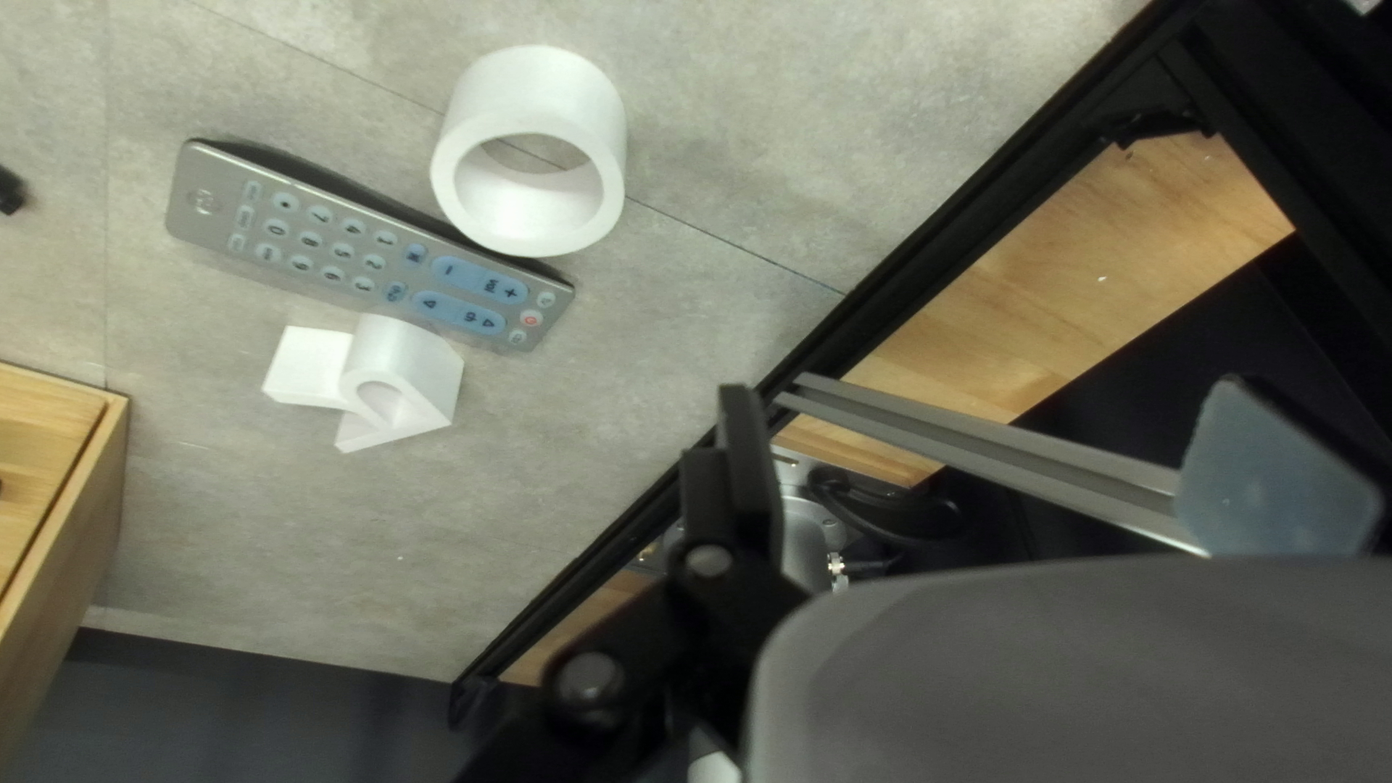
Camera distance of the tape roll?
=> 10 inches
